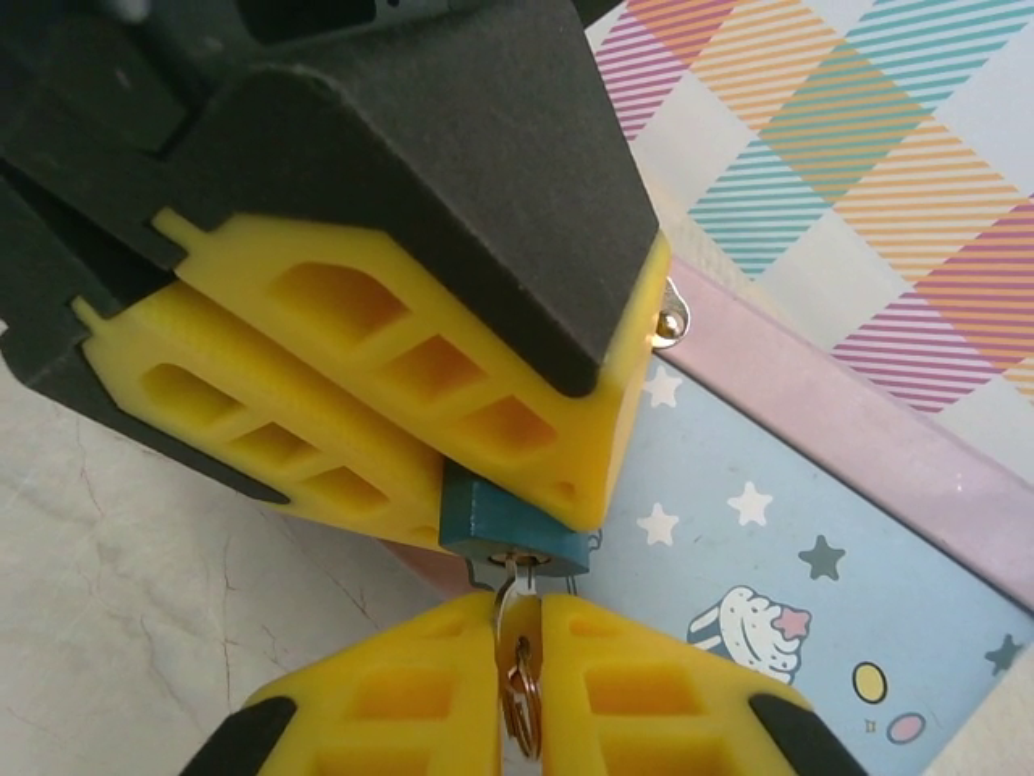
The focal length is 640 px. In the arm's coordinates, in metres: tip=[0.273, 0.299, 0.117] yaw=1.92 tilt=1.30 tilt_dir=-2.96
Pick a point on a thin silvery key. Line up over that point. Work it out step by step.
Thin silvery key: pixel (514, 587)
Going straight down, the gripper lands: below the image
Gap right in the image ≈ -0.006 m
Gap up in the image ≈ 0.002 m
Image right, in the arm's axes = (cos(yaw), sin(yaw)) = (cos(1.92), sin(1.92)) = (-0.342, 0.940)
Image up, in the arm's axes = (-sin(yaw), cos(yaw)) = (-0.940, -0.342)
Move = gap right × image right + gap up × image up = -0.006 × (-0.342, 0.940) + 0.002 × (-0.940, -0.342) = (0.000, -0.006) m
New position = tip + move = (0.273, 0.299) + (0.000, -0.006) = (0.273, 0.293) m
Length of the move = √(0.000² + (-0.006)²) = 0.006 m
Lined up before the move (within 0.02 m)? 0.006 < 0.02, so yes
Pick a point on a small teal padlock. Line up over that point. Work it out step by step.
Small teal padlock: pixel (506, 526)
Going straight down, the gripper lands: below the image
Gap right in the image ≈ -0.013 m
Gap up in the image ≈ 0.004 m
Image right, in the arm's axes = (cos(yaw), sin(yaw)) = (cos(1.92), sin(1.92)) = (-0.342, 0.940)
Image up, in the arm's axes = (-sin(yaw), cos(yaw)) = (-0.940, -0.342)
Move = gap right × image right + gap up × image up = -0.013 × (-0.342, 0.940) + 0.004 × (-0.940, -0.342) = (0.001, -0.014) m
New position = tip + move = (0.273, 0.299) + (0.001, -0.014) = (0.274, 0.285) m
Length of the move = √(0.001² + (-0.014)²) = 0.014 m
Lined up before the move (within 0.02 m)? 0.014 < 0.02, so yes
